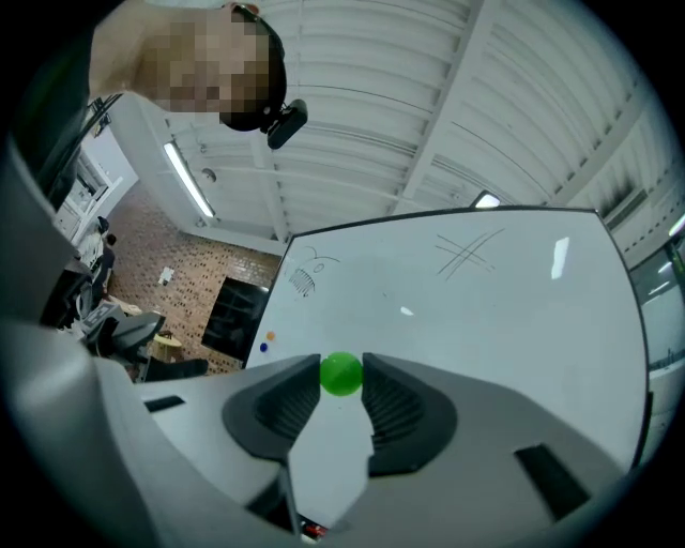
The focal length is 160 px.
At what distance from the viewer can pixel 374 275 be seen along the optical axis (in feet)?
1.356

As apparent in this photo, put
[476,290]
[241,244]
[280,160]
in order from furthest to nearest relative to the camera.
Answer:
[241,244]
[280,160]
[476,290]

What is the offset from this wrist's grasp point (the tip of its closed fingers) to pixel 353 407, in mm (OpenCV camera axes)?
(30, 229, 170)

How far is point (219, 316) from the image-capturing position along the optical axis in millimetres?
1289

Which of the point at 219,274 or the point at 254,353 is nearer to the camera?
the point at 254,353

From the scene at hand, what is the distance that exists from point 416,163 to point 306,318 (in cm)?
143.5

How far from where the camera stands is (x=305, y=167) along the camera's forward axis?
1.494 meters

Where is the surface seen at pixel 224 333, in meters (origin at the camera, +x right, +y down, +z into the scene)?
(-1.097, 0.575, 1.245)

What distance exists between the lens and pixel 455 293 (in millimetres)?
304

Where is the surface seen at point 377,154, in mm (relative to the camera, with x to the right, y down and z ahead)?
(313, -1058, 1261)

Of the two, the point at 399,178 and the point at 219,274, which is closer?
the point at 399,178

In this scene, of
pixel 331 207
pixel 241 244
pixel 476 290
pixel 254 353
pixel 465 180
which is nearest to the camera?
pixel 476 290

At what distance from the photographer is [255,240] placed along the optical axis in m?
2.403

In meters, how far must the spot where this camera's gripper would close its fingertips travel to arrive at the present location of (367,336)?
0.262

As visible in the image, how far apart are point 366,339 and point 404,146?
1.545 m

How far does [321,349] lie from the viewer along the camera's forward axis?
371 mm

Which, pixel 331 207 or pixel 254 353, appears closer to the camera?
pixel 254 353

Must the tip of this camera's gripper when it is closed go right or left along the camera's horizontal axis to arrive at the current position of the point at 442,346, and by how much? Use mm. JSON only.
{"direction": "right", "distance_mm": 201}

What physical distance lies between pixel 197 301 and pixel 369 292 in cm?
274.4

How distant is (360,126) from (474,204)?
1.157 meters

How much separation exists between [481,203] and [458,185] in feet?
1.322

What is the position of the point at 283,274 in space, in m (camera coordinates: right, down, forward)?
(-0.220, 0.012, 0.573)

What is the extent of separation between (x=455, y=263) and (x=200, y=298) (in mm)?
2918

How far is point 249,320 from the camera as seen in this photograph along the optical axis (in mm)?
1322

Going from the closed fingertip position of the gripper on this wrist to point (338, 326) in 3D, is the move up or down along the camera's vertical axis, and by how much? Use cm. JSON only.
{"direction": "down", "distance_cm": 8.4}

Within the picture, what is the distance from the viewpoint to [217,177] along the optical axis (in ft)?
5.478

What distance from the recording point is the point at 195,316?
1.838 meters
